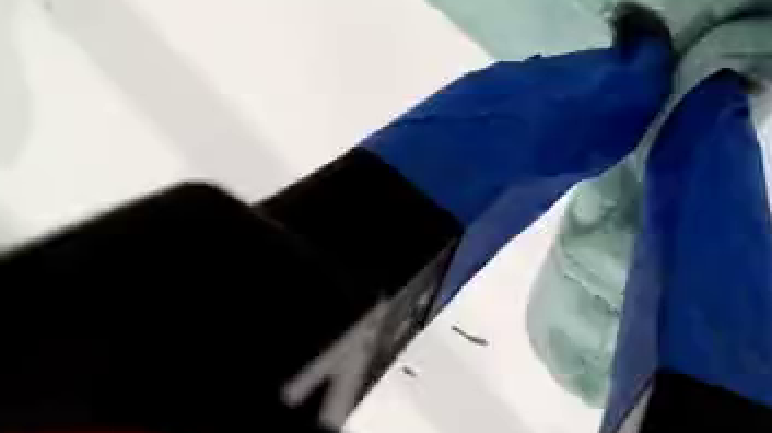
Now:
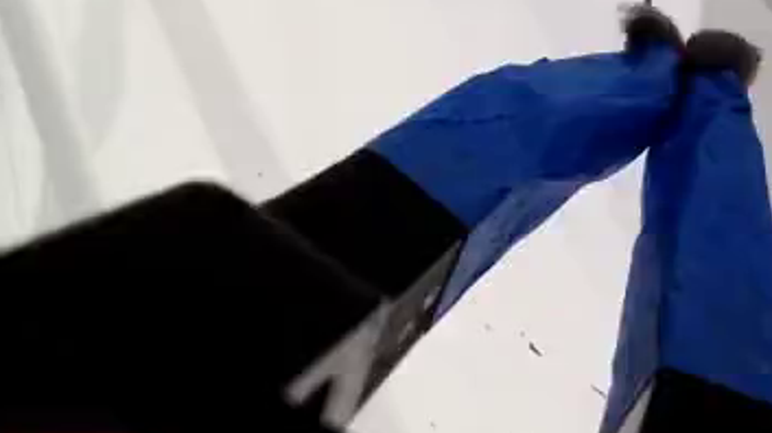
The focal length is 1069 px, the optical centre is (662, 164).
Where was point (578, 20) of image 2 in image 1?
out of view
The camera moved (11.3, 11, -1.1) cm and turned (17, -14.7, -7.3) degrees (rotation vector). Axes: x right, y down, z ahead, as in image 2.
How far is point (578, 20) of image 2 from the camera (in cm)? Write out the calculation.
In image 1: out of view, so can't triangulate
Estimated depth ≈ 23.3 cm
